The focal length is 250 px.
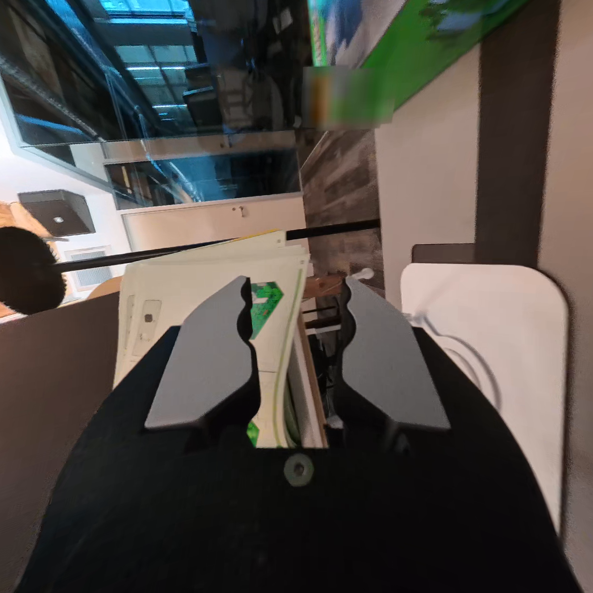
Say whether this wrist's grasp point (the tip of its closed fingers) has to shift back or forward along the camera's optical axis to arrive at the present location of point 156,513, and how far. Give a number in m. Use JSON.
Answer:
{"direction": "back", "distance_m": 0.100}

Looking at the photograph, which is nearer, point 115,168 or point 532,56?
point 532,56

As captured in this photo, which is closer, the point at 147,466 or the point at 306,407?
the point at 147,466

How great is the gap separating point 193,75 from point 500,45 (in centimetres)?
502.8

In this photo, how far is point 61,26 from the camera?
3.24 m

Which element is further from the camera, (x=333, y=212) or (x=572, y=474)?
(x=333, y=212)

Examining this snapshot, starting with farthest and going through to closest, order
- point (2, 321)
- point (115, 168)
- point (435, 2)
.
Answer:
1. point (115, 168)
2. point (2, 321)
3. point (435, 2)

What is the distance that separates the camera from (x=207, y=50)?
9.643 ft

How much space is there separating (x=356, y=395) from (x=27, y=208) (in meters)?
3.93

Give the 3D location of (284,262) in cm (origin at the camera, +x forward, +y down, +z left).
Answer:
(20.6, -2.8, 1.0)

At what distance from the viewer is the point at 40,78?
3.06 meters

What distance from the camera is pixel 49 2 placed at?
3.02 metres

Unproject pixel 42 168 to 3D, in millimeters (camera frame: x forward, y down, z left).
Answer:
(2086, -1073, 2130)

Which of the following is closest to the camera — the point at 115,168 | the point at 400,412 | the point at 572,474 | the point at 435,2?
the point at 400,412

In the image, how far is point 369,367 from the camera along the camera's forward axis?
7.6cm

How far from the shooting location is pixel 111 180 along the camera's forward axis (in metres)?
3.12

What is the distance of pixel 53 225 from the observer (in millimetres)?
2881

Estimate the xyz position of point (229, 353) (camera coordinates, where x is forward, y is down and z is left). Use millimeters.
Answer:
(81, 18, 22)

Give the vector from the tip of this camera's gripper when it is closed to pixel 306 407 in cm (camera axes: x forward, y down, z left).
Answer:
(4.3, 9.2, -0.7)

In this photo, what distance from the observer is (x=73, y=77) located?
143.35 inches

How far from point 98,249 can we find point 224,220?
63.14 inches

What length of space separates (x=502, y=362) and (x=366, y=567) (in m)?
0.22

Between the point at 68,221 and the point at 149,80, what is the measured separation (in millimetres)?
3085

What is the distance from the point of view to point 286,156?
3510 millimetres

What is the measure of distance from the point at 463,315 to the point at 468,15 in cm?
20.8

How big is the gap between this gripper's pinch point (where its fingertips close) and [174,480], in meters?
0.11

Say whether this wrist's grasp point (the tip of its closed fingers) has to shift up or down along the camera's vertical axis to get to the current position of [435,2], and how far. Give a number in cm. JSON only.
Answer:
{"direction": "up", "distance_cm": 15.3}
